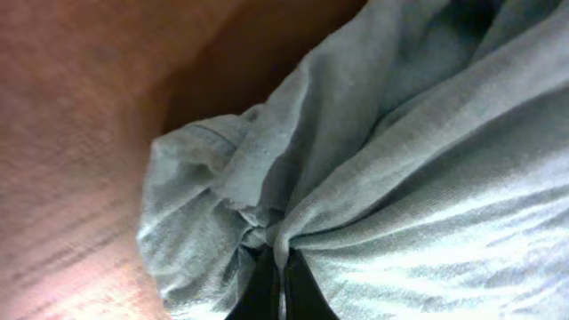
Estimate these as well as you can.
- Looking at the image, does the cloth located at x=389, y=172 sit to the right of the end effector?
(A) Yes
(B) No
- A
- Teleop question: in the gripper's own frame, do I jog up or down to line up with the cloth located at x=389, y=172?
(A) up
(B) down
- A
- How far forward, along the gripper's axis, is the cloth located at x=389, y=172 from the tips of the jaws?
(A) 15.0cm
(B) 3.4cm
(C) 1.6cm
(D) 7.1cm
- C
